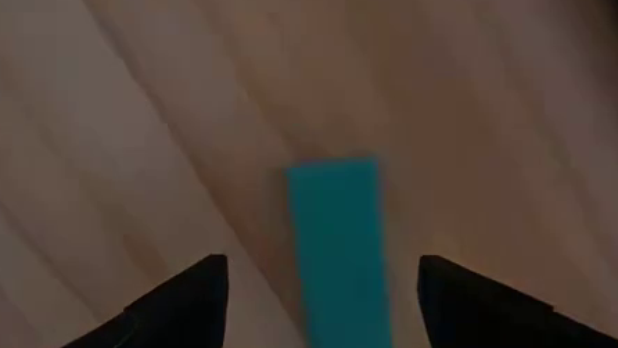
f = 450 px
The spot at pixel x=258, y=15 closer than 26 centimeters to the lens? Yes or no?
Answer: Yes.
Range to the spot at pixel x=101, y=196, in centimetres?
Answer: 13 centimeters.
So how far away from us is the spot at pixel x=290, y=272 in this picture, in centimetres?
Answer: 14 centimeters.
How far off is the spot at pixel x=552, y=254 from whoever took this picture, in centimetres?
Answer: 15 centimeters.
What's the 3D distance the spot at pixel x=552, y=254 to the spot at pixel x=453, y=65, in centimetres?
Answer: 7 centimeters.
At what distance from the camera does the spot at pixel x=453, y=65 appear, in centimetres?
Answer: 14 centimeters.
